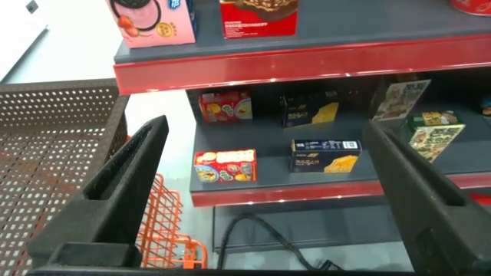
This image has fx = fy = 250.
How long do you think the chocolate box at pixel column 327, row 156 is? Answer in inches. 6.6
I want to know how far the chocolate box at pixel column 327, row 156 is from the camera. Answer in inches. 25.9
